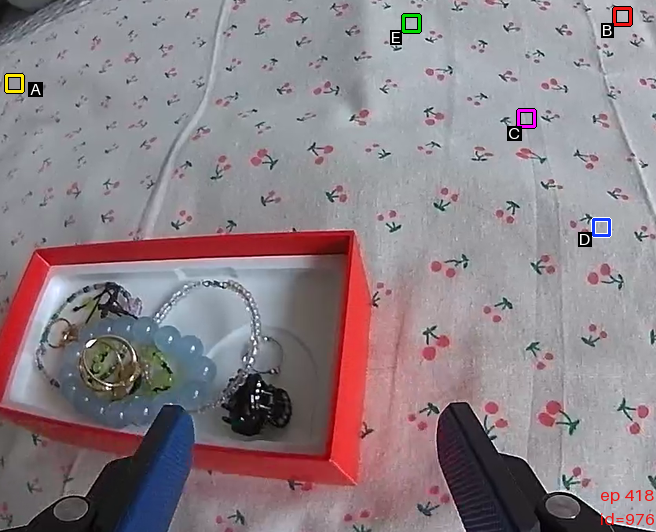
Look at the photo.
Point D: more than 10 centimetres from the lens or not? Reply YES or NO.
YES.

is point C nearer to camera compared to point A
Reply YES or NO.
YES.

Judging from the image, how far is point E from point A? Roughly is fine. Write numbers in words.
Forty-two centimetres.

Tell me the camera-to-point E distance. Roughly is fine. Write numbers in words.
Thirty-two centimetres.

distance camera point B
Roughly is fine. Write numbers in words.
Twenty-nine centimetres.

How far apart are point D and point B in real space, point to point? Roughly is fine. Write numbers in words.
Twenty-one centimetres.

